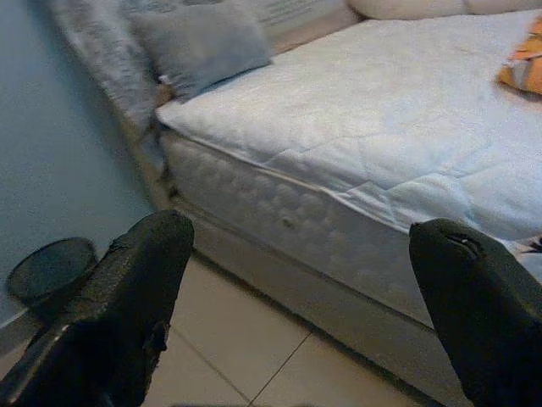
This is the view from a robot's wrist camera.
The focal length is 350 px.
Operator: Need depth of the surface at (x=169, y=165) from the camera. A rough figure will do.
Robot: It's about 107 cm away.
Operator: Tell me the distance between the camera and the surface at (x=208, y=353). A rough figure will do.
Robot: It's 97 cm away.
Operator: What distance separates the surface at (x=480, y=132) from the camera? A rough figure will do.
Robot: Close to 57 cm.
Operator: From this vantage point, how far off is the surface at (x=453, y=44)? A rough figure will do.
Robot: 101 cm or so.
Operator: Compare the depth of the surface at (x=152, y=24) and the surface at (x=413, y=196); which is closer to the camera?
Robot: The nearer one is the surface at (x=413, y=196).
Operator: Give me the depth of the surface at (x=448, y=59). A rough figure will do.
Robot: 90 cm or so.
